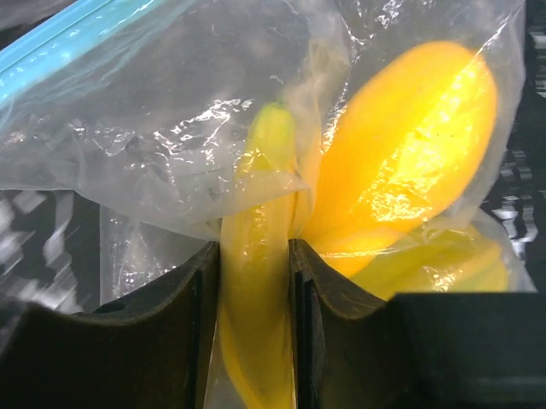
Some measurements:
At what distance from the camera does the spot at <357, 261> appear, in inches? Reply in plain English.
The camera sees the spot at <357, 261> at a depth of 7 inches.
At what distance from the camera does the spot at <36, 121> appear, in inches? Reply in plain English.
The camera sees the spot at <36, 121> at a depth of 7 inches.
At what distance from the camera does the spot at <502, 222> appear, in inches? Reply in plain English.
The camera sees the spot at <502, 222> at a depth of 9 inches.
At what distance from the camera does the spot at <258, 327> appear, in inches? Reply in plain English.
The camera sees the spot at <258, 327> at a depth of 6 inches.
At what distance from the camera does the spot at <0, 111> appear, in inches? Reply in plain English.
The camera sees the spot at <0, 111> at a depth of 7 inches.
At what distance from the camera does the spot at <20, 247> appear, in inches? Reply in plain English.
The camera sees the spot at <20, 247> at a depth of 7 inches.
